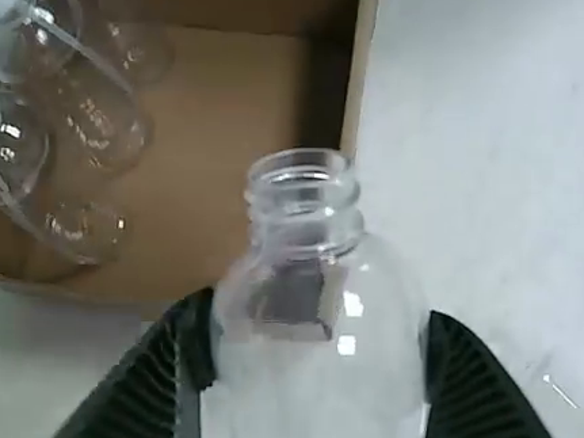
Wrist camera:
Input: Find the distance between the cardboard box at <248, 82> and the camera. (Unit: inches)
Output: 12.9
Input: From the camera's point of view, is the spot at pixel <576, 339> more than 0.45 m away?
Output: No
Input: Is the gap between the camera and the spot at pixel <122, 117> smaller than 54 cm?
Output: Yes
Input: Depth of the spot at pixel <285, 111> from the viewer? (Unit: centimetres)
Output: 31.9
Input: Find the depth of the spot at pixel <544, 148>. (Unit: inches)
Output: 12.0
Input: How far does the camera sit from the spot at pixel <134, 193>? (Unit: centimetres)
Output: 30.9
